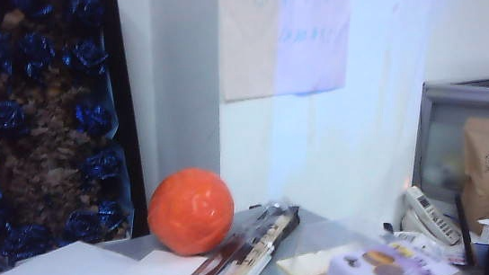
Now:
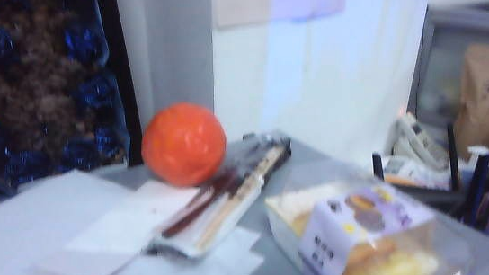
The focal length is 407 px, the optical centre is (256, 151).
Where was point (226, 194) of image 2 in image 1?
[235, 261]
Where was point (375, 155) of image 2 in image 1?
[386, 223]
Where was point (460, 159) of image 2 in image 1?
[472, 232]
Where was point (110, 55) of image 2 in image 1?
[118, 128]
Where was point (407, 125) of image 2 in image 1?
[414, 198]
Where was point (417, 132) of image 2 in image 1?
[425, 205]
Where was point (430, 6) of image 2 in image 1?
[426, 83]
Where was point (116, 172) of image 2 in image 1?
[119, 244]
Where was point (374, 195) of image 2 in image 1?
[392, 251]
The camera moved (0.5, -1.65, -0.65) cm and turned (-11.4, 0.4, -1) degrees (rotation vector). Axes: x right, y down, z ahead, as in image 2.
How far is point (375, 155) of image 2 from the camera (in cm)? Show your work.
Same point in image 1: (386, 223)
Lens distortion: small
Corrected for the turn = (386, 223) rotated by (11.4, -0.4, 1) degrees = (380, 143)
Disparity in y = 143 - 155 = -12 px
Pixels from centre = 143 - 151 = -8 px
Depth = (focal length · move down - pixels from centre · move ahead) / disparity = (407 · (-1.65) - (-8) · (-0.65)) / (-12) = (-671.55 - 5.2) / (-12) = -676.75 / (-12) = 56.4 cm
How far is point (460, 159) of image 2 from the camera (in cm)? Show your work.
Same point in image 1: (472, 232)
Lens distortion: small
Corrected for the turn = (472, 232) rotated by (11.4, -0.4, 1) degrees = (463, 153)
Disparity in y = 153 - 159 = -6 px, too small to triangulate
Depth by eye ≈ 92.5 cm
